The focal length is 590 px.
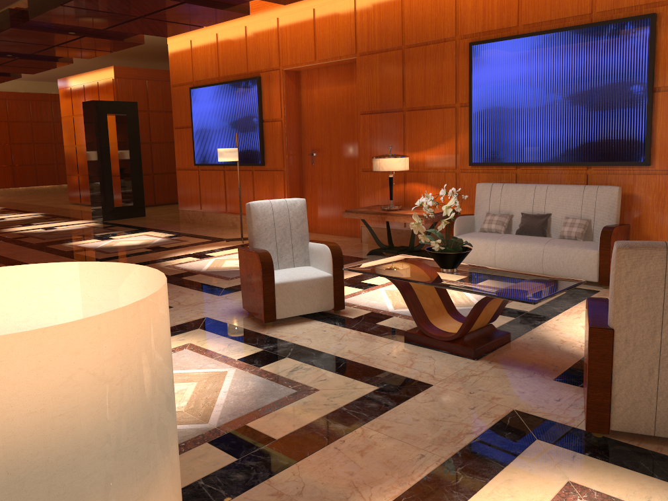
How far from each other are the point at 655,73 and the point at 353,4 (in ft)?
13.4

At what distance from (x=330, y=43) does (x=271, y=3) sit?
1.48 m

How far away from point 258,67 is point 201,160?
88.8 inches

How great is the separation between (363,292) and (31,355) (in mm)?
5262

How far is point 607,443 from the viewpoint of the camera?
9.12 ft

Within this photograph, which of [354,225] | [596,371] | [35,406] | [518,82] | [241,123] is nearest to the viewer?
[35,406]

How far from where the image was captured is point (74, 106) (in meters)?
15.7

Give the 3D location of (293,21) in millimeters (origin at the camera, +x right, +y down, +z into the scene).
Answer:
(-625, -3493, 8795)

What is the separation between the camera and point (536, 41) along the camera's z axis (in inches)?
248

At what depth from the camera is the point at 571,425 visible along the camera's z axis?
2959mm

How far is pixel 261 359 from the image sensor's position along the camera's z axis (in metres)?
3.98

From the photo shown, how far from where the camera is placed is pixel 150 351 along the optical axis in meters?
0.59

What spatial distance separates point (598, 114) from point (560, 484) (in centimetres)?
460

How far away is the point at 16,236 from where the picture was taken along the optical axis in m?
10.4

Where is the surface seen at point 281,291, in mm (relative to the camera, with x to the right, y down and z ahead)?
(-422, 323, 4693)

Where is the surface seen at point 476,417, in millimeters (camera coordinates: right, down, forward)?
(739, 863, 3072)

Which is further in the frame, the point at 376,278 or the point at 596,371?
the point at 376,278

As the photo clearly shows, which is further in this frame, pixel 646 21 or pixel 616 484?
pixel 646 21

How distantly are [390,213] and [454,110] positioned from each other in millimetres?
1529

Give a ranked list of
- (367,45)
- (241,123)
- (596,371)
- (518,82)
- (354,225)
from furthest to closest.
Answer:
(241,123), (354,225), (367,45), (518,82), (596,371)

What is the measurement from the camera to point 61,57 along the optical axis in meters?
11.8

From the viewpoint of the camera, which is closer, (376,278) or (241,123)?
(376,278)

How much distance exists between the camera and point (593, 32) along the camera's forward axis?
19.3 ft
